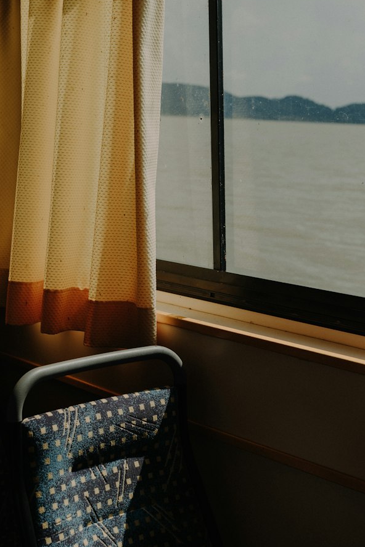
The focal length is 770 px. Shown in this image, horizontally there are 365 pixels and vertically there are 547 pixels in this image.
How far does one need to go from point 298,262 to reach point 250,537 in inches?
27.2

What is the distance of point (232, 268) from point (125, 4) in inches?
29.6

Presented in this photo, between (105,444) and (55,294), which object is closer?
(105,444)

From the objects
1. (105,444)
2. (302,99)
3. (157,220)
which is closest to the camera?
(105,444)

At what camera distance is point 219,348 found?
189cm

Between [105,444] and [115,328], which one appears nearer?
[105,444]

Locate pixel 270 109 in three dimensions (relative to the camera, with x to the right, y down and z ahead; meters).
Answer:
(0.23, -0.42, 2.00)

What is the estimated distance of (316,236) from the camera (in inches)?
76.7

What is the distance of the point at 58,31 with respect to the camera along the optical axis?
2186mm

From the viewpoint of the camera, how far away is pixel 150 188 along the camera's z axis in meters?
1.97

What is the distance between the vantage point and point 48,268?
2130 mm

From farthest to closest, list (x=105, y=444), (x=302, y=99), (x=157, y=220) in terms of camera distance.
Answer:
(x=157, y=220) → (x=302, y=99) → (x=105, y=444)

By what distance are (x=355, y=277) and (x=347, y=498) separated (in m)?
0.52

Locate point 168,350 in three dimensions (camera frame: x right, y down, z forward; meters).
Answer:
(-0.03, 0.18, 1.79)

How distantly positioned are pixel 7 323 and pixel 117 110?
0.70m

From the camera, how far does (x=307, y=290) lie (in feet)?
6.30

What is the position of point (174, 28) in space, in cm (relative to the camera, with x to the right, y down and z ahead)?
(-2, -70, 220)

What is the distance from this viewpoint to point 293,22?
191 cm

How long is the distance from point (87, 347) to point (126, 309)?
29 cm

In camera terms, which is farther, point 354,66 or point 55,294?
point 55,294

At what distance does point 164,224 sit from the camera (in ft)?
7.55

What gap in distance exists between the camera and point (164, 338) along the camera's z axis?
203cm

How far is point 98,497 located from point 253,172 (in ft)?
3.15
